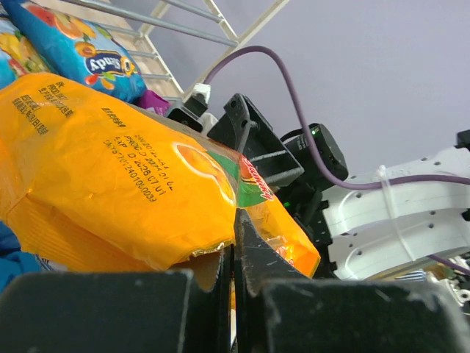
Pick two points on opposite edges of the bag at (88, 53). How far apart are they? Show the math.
True span ≈ 18.1 cm
Edges: (15, 24), (140, 74)
Span in pixels = √((140 − 15)² + (74 − 24)²) = 135 px
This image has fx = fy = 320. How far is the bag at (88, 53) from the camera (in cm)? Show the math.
Distance from the camera = focal length × true span / span in pixels = 320 × 18.1 / 135 = 42.9 cm
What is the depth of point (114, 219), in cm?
8.7
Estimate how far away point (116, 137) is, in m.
0.10
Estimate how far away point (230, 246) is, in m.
0.10
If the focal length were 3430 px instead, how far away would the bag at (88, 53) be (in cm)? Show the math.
Distance from the camera = focal length × true span / span in pixels = 3430 × 18.1 / 135 = 459.9 cm
